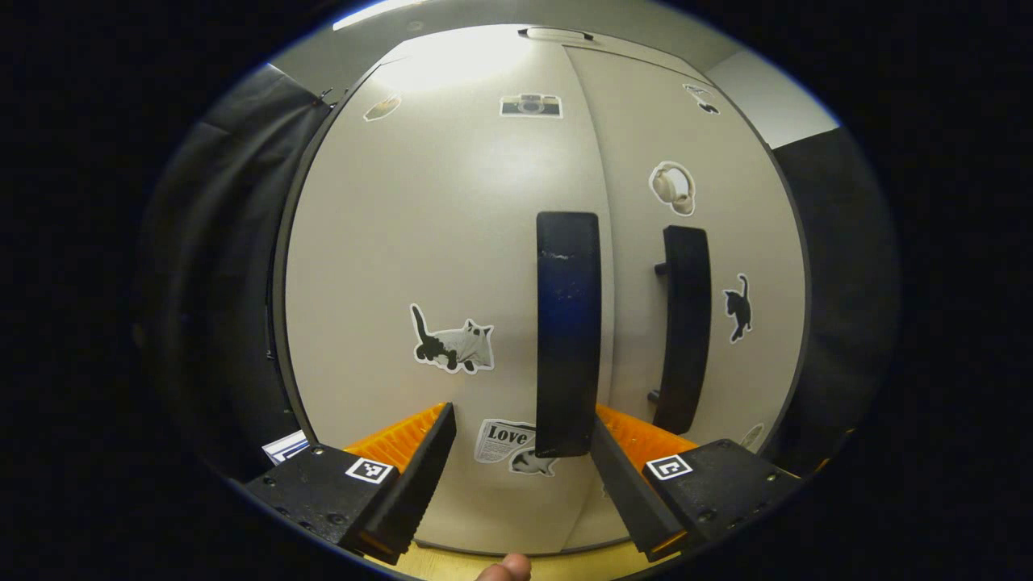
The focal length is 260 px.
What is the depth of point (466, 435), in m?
0.153
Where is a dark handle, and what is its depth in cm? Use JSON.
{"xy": [687, 267], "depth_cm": 12.1}
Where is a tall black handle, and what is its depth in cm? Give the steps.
Position in the image: (568, 228)
Endpoints: (537, 334), (600, 335)
Apparent span = √((600 - 537)² + (335 - 334)²) = 63 px
Physical span ≈ 2.9 cm
Distance = focal length · physical span / apparent span = 260 · 2.9 / 63 = 12.0 cm
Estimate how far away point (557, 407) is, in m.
0.115
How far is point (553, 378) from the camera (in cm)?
11.5
